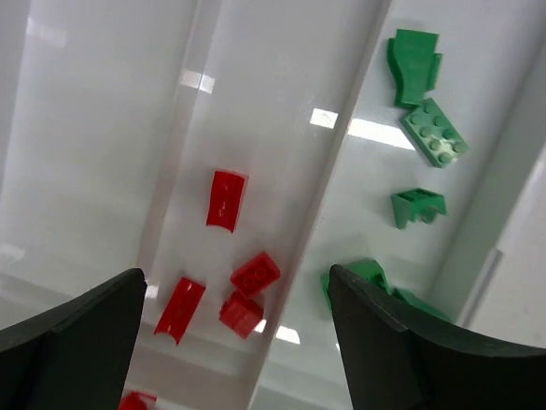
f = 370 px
Query: To carry something from the green lego at pixel (413,63) over to the red lego at pixel (174,322), which direction in the camera image does the arm travel, right or left?
Result: Left
Query: Sweeping the gripper from the image's right edge toward its left edge, which object does it meet first, the green lego at pixel (413,63) or the red lego at pixel (174,322)?
Result: The green lego
Query: Treating the image as a 2D array with row 0 at the bottom, is the green lego at pixel (413,63) in a lower-numbered row than the red lego at pixel (174,322)?
Result: No
Query: If a level laser beam moves upward across the image from its bottom, which of the green lego at pixel (413,63) or the red lego at pixel (174,322) does it cross first?
Result: The red lego
